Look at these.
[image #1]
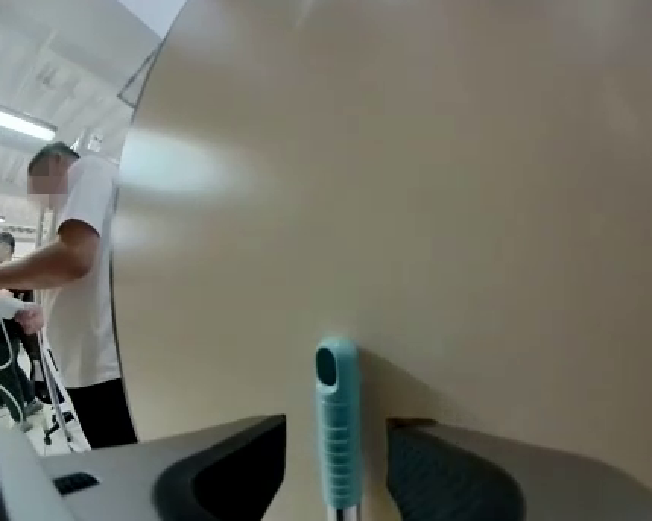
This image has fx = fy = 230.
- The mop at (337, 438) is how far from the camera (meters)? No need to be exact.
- Estimated at 0.08 metres.
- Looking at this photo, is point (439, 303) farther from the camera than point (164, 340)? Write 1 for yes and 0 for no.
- 0
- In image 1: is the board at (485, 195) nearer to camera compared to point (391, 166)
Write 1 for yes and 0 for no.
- 1
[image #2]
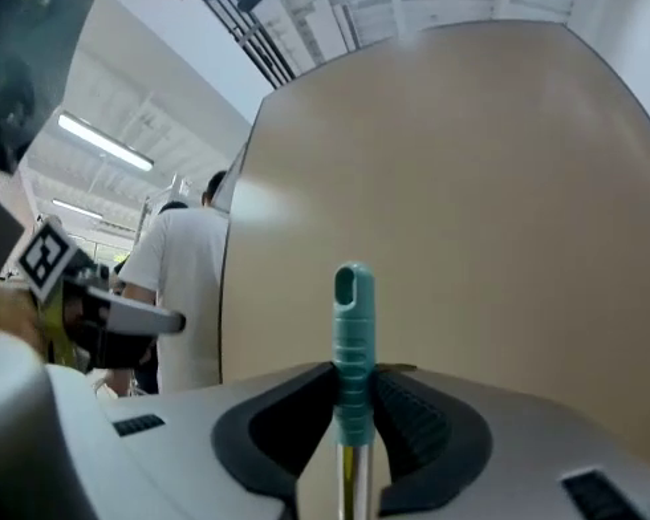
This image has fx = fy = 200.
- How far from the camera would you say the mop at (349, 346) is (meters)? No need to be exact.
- Somewhere near 0.10 metres.
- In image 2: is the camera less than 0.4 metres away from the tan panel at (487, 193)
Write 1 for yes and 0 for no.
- 1
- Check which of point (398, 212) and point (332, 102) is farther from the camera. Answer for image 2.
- Point (332, 102), by depth.
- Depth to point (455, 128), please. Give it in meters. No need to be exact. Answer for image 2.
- Point (455, 128) sits about 0.22 metres away.
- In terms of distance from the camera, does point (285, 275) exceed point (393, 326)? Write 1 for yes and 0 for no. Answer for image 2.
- 1
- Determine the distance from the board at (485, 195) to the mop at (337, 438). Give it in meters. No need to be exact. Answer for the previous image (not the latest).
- I'd say 0.14 metres.
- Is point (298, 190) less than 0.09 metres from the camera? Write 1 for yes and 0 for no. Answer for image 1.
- 0
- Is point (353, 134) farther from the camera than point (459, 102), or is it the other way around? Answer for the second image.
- The farther one is point (353, 134).
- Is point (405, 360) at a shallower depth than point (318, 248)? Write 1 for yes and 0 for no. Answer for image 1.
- 1
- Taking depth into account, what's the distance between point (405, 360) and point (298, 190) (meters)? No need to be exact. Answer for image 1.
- 0.11 metres
